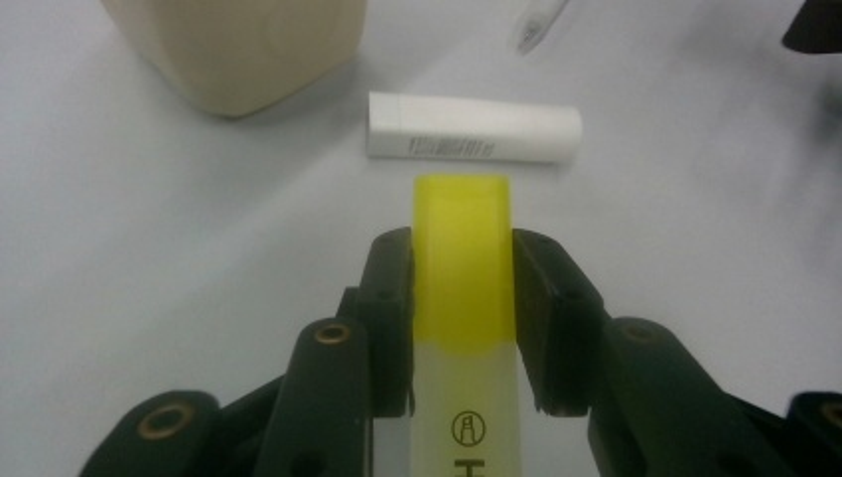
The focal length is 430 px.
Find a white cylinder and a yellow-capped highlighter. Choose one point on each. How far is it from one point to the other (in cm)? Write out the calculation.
White cylinder: pixel (473, 134), depth: about 17.3 cm
Yellow-capped highlighter: pixel (461, 269), depth: about 8.4 cm
Difference in the image plane: about 5.0 cm
Depth difference = 17.3 - 8.4 = 8.9 cm
Straight-line distance = sqrt(difference in the image plane^2 + depth difference^2) = sqrt(5.0^2 + 8.9^2) = 10.2 cm
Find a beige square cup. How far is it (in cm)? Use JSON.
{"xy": [233, 44], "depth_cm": 13.5}
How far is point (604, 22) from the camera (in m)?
0.25
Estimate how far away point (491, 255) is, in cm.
8.6
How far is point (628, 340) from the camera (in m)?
0.07
